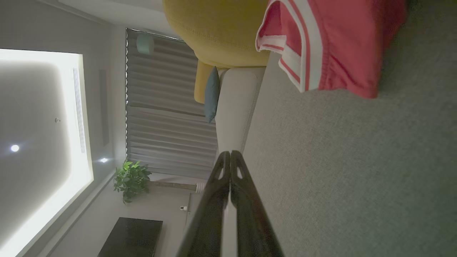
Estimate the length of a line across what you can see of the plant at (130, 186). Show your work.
Physical size: about 74.4 cm
Endpoints: (129, 202), (133, 164)
Size in the image = sqrt((133 - 129)^2 + (202 - 164)^2) = 38 px
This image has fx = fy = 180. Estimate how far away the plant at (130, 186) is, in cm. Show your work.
Distance = focal length * physical size / size in the image = 180 * 74.4 / 38 = 352.4 cm
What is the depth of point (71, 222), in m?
2.72
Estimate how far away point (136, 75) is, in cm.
352.5
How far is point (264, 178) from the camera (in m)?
0.30
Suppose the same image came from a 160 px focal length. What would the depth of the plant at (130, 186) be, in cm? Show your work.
Distance = focal length * physical size / size in the image = 160 * 74.4 / 38 = 313.3 cm
